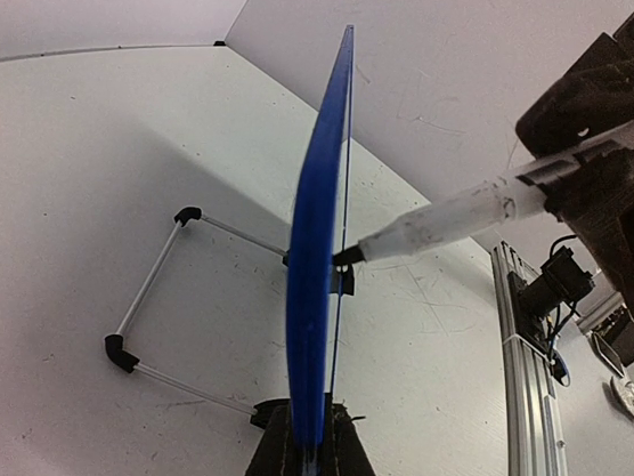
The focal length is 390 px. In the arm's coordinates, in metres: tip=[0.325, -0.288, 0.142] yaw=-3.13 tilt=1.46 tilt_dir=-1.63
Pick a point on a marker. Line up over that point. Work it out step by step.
Marker: pixel (513, 195)
Spot straight below the gripper: (314, 416)
Gap right in the picture ≈ -0.002 m
Gap up in the picture ≈ 0.005 m
Picture right, in the arm's axes = (cos(yaw), sin(yaw)) = (cos(-3.13), sin(-3.13)) = (-1.000, -0.012)
Picture up, in the arm's axes = (-sin(yaw), cos(yaw)) = (0.012, -1.000)
Move = gap right × picture right + gap up × picture up = -0.002 × (-1.000, -0.012) + 0.005 × (0.012, -1.000) = (0.002, -0.005) m
New position = tip + move = (0.325, -0.288) + (0.002, -0.005) = (0.327, -0.293) m
Length of the move = √(0.002² + (-0.005)²) = 0.005 m
Lined up before the move (within 0.02 m)? 0.005 < 0.02, so yes
